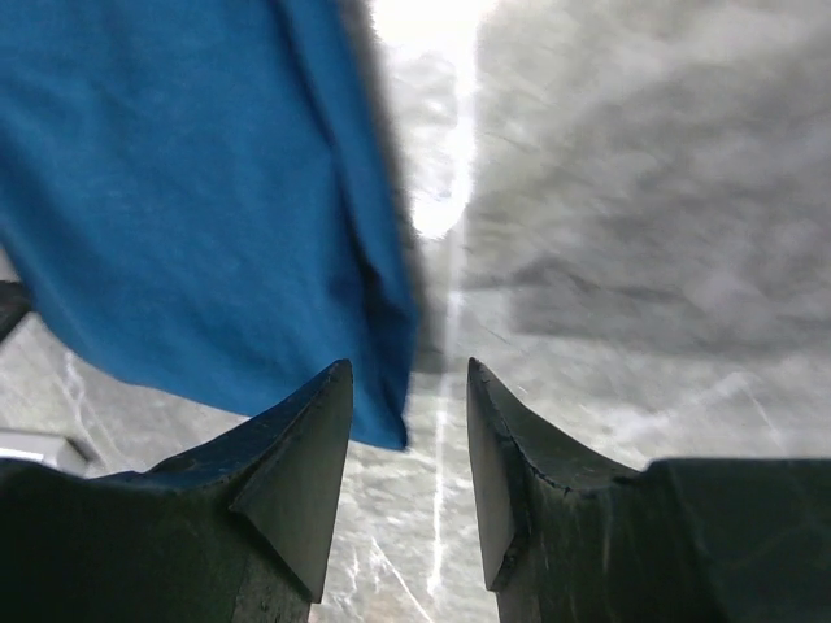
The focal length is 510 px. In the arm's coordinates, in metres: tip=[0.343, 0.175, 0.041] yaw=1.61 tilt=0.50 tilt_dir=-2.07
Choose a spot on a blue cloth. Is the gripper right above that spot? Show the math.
Blue cloth: at (198, 214)
Spot straight below the gripper: (445, 320)
Gap right in the image ≈ -0.086 m
Gap up in the image ≈ 0.027 m
Image right, in the arm's axes = (cos(yaw), sin(yaw)) = (cos(1.61), sin(1.61)) = (-0.039, 0.999)
Image up, in the arm's axes = (-sin(yaw), cos(yaw)) = (-0.999, -0.039)
Move = gap right · image right + gap up · image up = -0.086 · (-0.039, 0.999) + 0.027 · (-0.999, -0.039) = (-0.024, -0.087) m
Target = tip + move = (0.343, 0.175) + (-0.024, -0.087) = (0.319, 0.088) m
Length of the move = √((-0.024)² + (-0.087)²) = 0.090 m
Lined up (within 0.02 m)? 0.090 ≥ 0.02, so no
